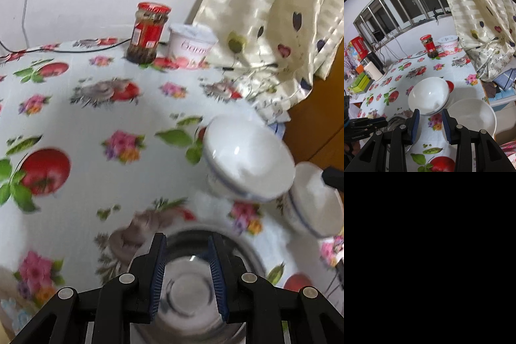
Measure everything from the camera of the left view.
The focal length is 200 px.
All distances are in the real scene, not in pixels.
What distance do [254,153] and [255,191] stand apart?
0.085m

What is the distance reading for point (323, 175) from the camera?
0.142 metres

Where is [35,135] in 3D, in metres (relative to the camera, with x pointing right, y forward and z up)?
(-0.183, 0.227, 0.052)

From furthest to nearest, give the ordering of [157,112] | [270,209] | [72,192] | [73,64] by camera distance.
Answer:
[73,64] > [157,112] > [270,209] > [72,192]

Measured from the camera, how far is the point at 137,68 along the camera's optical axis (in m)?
0.379

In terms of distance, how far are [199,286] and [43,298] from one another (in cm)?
15.4

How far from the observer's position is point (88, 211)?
0.637ft

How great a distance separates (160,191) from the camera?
230 millimetres

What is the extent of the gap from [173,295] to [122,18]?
0.685m

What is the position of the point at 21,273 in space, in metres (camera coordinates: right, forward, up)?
(-0.148, 0.137, -0.092)

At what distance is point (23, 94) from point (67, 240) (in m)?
0.270

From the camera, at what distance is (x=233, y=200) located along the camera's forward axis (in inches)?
9.79

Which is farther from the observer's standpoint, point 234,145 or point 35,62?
point 35,62

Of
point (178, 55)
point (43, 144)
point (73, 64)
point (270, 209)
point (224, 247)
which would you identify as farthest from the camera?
point (178, 55)

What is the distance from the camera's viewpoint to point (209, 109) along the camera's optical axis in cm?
35.0

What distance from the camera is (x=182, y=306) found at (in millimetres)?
163

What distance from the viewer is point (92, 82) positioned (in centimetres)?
31.8

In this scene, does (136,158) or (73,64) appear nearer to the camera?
(136,158)

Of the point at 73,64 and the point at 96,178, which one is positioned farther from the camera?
the point at 73,64

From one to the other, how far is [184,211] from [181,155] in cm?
8.0

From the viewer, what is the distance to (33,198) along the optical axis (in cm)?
18.3

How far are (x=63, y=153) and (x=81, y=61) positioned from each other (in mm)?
256

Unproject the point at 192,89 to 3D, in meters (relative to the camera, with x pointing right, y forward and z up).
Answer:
(0.038, 0.377, 0.163)
